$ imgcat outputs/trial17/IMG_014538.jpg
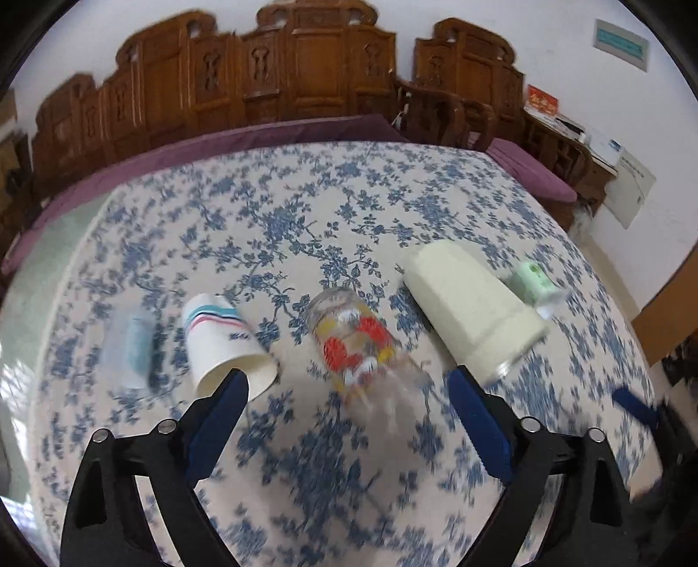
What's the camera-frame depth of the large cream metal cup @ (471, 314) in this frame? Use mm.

About 199 millimetres

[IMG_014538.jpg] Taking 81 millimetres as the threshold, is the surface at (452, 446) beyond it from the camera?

Yes

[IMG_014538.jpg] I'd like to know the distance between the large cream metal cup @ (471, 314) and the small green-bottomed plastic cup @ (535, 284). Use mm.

About 133 millimetres

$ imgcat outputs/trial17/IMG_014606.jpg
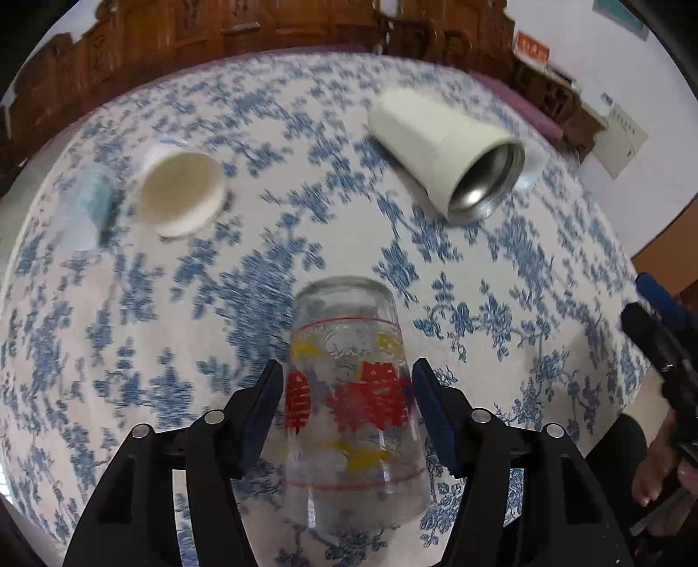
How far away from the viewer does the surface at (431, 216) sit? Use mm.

About 215 millimetres

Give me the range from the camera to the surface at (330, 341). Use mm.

About 101 millimetres

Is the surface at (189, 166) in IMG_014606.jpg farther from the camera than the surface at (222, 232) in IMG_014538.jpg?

No

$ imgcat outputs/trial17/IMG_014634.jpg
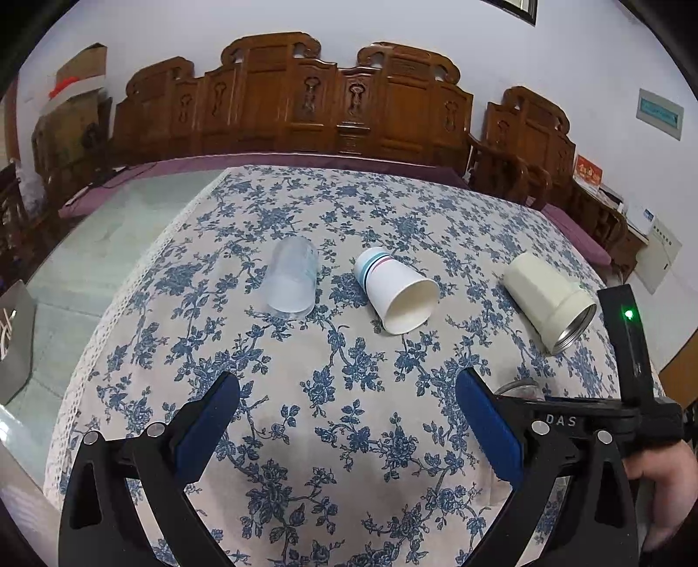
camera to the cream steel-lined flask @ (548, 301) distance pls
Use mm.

About 267 millimetres

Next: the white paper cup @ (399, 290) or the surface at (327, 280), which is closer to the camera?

The white paper cup @ (399, 290)

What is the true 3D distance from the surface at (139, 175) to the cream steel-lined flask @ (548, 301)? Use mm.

About 1564 millimetres

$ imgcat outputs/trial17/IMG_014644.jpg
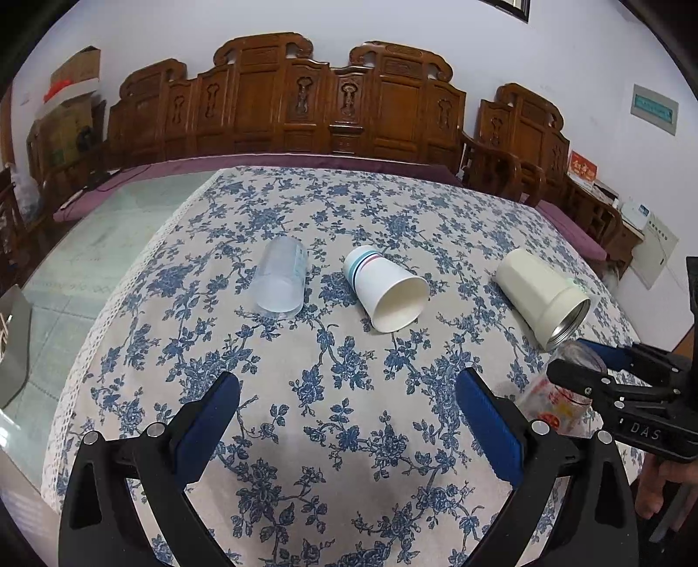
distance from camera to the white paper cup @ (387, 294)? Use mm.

About 248 millimetres

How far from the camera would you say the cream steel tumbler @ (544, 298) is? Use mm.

About 265 millimetres

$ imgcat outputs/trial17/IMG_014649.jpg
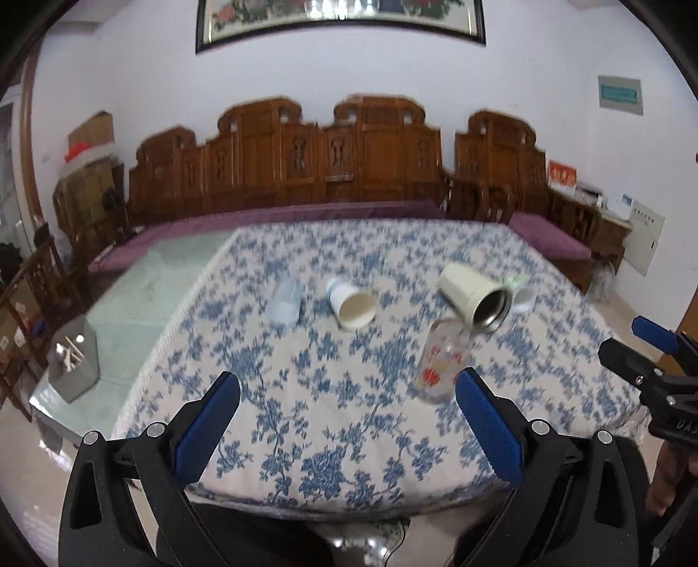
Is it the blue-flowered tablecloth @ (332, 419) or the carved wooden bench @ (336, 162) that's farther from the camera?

The carved wooden bench

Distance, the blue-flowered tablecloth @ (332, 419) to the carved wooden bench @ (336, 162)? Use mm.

About 1405 millimetres

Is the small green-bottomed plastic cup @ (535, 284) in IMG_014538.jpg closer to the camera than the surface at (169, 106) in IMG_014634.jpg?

Yes

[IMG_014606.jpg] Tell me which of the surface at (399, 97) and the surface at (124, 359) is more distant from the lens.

The surface at (399, 97)

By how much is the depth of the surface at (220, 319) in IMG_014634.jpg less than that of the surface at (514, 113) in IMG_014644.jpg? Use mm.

753 millimetres

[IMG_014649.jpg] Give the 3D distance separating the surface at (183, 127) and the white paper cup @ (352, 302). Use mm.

About 1754 millimetres

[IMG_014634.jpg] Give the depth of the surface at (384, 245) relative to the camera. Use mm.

About 407 millimetres

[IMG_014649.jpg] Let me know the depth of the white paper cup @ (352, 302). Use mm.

About 434 millimetres

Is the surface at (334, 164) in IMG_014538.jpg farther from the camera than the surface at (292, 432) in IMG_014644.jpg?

Yes

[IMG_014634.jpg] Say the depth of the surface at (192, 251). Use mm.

About 351 millimetres

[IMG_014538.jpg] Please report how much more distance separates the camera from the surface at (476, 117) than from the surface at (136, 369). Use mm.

About 472 millimetres

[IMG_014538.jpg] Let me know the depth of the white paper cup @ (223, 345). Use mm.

About 176 millimetres

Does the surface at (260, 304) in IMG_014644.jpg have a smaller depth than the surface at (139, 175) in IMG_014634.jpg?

Yes

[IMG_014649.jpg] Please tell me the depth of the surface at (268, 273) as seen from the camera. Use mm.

About 609 millimetres

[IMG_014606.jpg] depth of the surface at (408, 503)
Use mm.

About 73 millimetres

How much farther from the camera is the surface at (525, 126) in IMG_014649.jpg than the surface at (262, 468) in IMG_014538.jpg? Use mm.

1026 millimetres

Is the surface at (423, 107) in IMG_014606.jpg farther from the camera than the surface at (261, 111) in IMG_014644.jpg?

No

